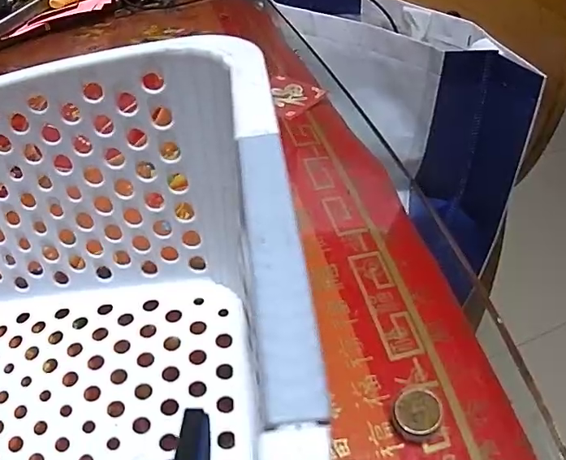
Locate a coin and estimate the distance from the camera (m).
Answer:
(417, 413), 0.200 m

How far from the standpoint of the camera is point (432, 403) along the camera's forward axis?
20.3cm

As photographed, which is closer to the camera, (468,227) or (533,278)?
(468,227)

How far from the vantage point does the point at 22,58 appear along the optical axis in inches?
20.09

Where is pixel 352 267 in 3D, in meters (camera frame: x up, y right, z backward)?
(-0.019, 0.037, -0.264)

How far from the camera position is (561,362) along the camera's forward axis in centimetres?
109.3

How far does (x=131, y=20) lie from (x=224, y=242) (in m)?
0.445

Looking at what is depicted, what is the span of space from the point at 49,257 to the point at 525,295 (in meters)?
1.278

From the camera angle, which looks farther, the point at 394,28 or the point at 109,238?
the point at 394,28

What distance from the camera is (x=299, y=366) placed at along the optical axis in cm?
7.7

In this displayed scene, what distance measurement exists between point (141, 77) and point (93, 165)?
1.73 inches

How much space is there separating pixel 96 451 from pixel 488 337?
188mm

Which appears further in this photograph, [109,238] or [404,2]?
[404,2]

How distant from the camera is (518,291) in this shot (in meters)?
1.245

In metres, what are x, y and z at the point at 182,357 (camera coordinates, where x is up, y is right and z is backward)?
(-0.054, -0.043, -0.207)

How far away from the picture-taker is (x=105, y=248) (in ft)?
0.727

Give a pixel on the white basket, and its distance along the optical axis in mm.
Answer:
(267, 258), 93 mm

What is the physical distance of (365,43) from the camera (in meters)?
0.500

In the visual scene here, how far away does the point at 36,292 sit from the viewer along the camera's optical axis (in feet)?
0.761
